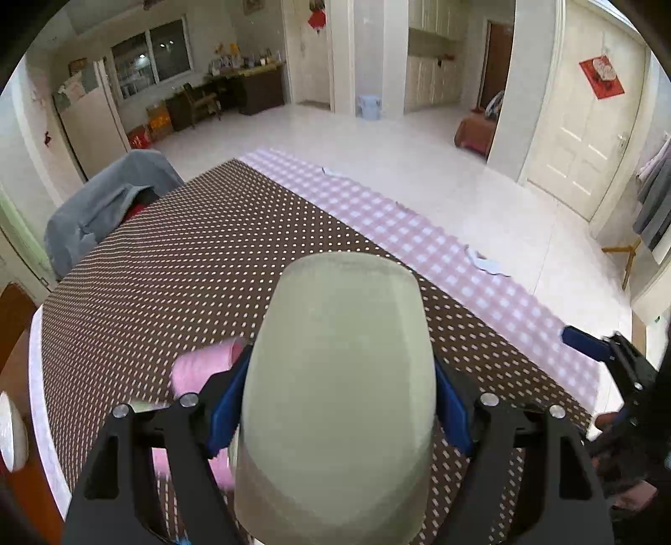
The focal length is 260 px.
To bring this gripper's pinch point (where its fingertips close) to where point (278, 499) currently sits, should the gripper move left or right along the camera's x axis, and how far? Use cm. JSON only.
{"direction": "left", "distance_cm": 1.7}

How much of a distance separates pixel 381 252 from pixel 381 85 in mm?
3191

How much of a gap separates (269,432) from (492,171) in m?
2.49

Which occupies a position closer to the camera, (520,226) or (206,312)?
(206,312)

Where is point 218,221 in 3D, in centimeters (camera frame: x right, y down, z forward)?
(-18.7, -9.5, 36.7)

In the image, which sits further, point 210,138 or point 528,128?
point 210,138

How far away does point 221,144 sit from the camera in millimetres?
2323

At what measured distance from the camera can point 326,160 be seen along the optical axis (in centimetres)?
187.6

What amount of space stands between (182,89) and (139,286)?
15.189 ft

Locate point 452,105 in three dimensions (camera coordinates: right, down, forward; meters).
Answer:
(1.934, -2.973, 3.294)

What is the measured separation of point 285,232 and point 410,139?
2.37 meters

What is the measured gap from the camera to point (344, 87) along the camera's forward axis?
2.39 m

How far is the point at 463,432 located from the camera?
0.199 feet

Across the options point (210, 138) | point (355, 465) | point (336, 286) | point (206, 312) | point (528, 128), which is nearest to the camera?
point (355, 465)

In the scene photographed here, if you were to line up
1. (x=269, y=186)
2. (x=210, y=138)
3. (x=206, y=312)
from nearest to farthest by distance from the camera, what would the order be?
(x=206, y=312)
(x=269, y=186)
(x=210, y=138)

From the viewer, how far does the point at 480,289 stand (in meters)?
0.28

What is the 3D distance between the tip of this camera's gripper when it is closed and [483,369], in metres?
0.18

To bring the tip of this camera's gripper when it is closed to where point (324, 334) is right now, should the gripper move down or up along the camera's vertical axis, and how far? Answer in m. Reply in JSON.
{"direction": "up", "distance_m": 0.018}

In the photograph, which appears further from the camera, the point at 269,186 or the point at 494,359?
the point at 269,186

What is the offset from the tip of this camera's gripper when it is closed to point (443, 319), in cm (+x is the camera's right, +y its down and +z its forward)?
(11.1, 0.5, 12.4)

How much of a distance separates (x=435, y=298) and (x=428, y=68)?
3810mm

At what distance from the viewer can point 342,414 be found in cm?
6.9

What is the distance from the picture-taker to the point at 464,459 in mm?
168

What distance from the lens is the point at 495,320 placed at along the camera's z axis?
250mm

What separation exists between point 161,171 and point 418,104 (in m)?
3.48

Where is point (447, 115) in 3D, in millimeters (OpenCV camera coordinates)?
(1545, -2333, 2839)

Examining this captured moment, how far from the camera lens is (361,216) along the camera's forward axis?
357 millimetres
